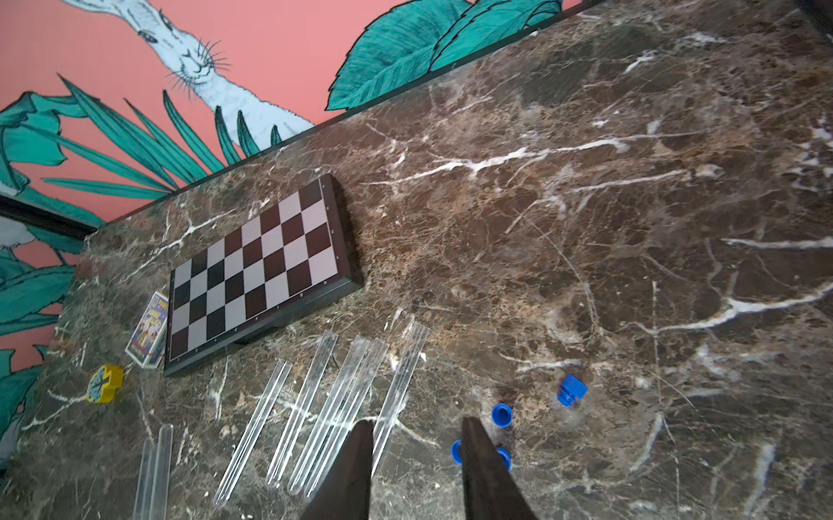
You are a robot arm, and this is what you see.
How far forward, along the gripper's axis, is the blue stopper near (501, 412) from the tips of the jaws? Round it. 10 cm
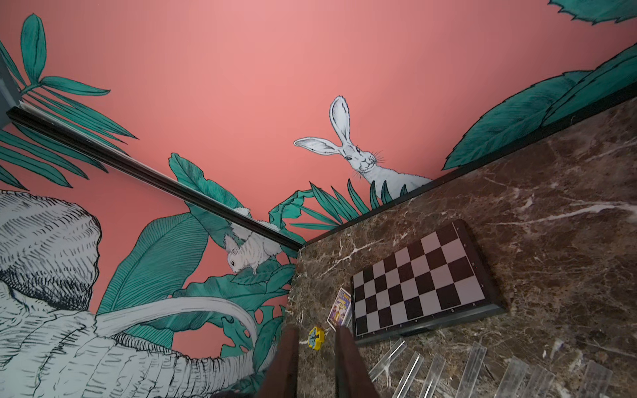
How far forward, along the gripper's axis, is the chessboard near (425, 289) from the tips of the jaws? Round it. 22 cm
